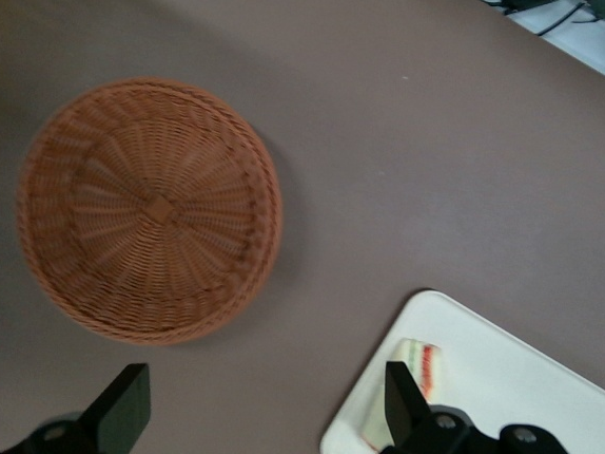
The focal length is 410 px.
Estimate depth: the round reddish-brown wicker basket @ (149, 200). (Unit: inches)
I'd estimate 19.3 in.
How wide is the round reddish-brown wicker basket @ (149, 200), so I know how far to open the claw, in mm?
That'd be about 288 mm.
